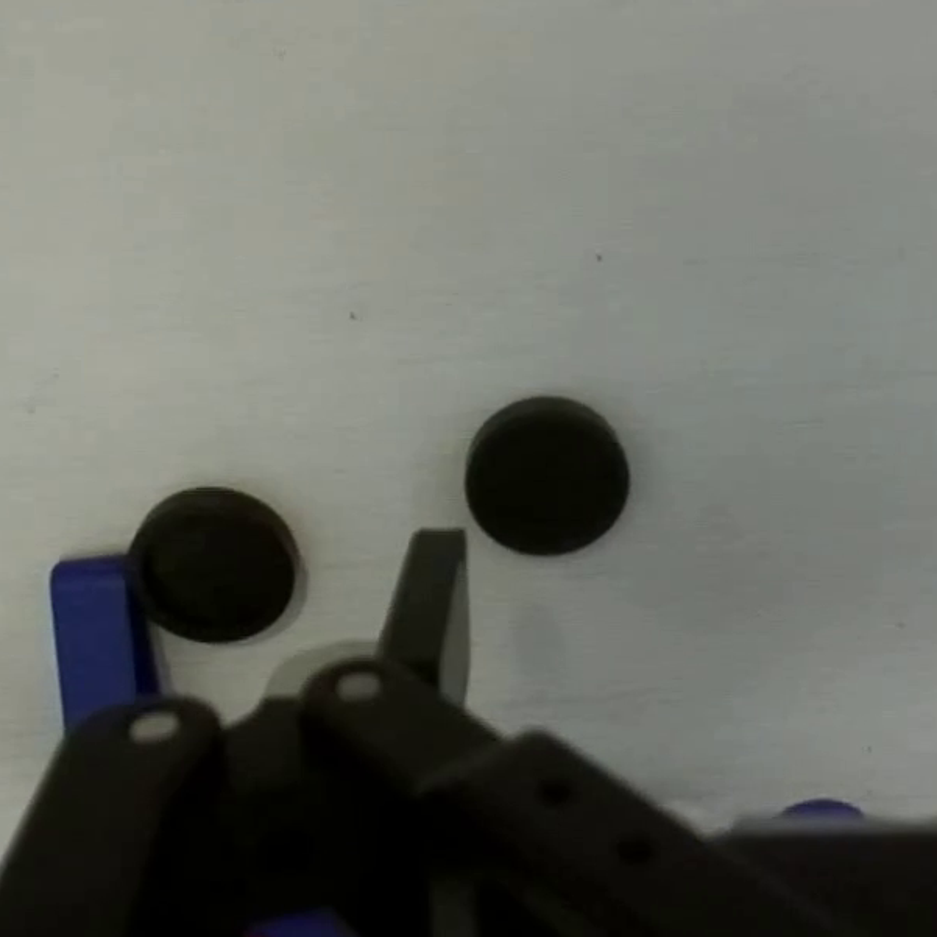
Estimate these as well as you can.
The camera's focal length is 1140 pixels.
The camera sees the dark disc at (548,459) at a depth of 8in.
